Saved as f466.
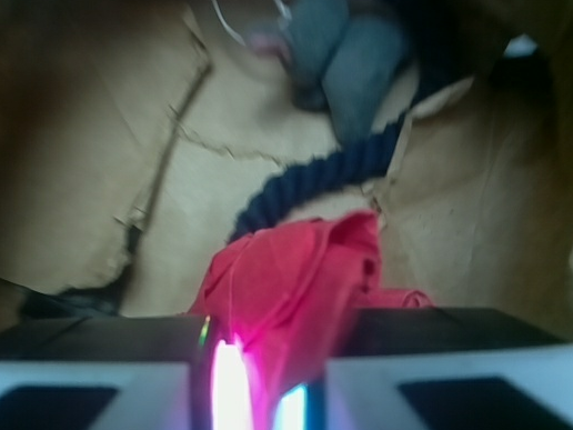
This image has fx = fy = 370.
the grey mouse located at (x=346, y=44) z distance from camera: 154 mm
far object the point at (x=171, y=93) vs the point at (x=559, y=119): the point at (x=171, y=93)
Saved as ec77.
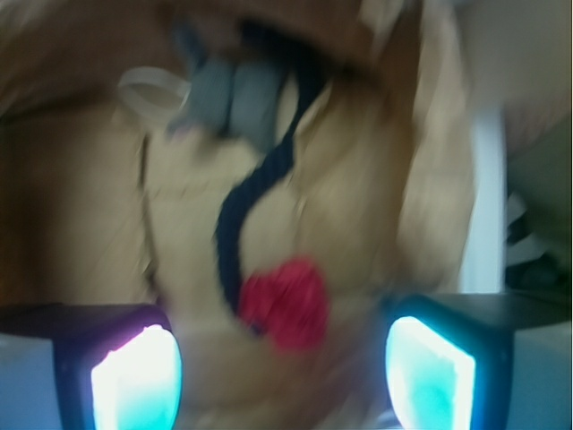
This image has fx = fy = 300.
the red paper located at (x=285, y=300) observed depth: 173 mm
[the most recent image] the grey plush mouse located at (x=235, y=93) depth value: 166 mm
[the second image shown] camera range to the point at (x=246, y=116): 172 mm
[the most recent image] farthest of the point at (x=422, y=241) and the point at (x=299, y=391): the point at (x=299, y=391)
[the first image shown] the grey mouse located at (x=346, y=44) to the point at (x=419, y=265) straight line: 105 mm
